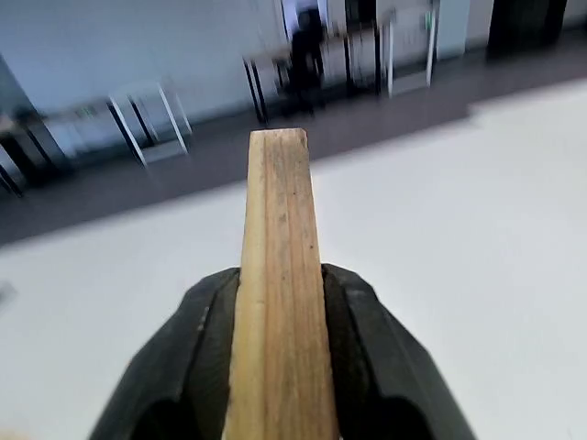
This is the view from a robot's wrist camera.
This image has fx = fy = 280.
The distance from the camera to the point at column 361, row 306 is 7.1 centimetres.
In camera coordinates, the point at column 261, row 363 has a depth of 7.2 centimetres.
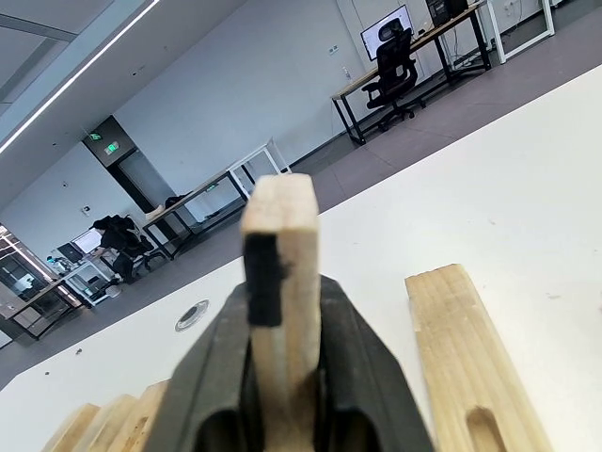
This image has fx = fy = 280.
The distance from the camera to the point at column 450, row 298 is 17.6 centimetres.
In camera coordinates, the point at column 433, row 301 has a depth of 18.0 centimetres.
